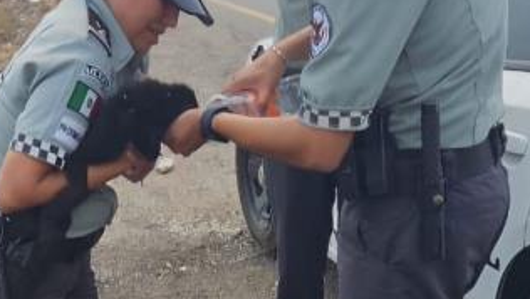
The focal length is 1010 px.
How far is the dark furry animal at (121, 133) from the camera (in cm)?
200.0
